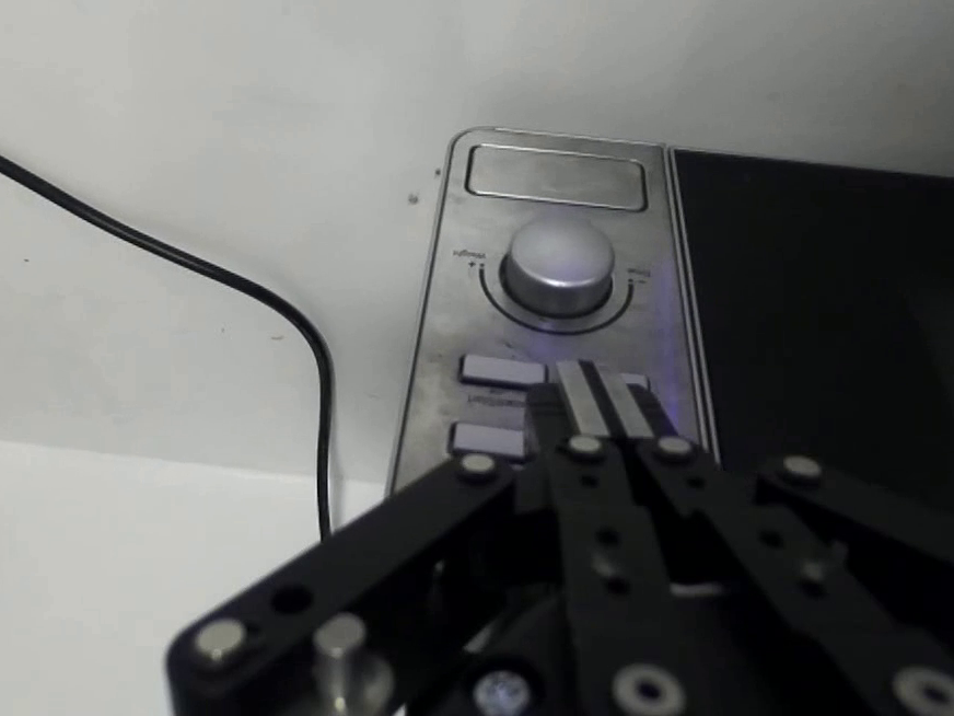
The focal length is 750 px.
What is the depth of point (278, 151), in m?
0.31
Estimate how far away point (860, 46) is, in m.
0.25
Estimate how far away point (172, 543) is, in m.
0.48
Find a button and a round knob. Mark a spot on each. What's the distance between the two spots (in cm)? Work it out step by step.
Button: at (497, 372), depth ≈ 19.7 cm
Round knob: at (560, 260), depth ≈ 21.2 cm
Offset across the image ≈ 3.6 cm
Depth offset = 21.2 - 19.7 = 1.5 cm
Distance = sqrt(offset across the image^2 + depth offset^2) = sqrt(3.6^2 + 1.5^2) = 3.9 cm
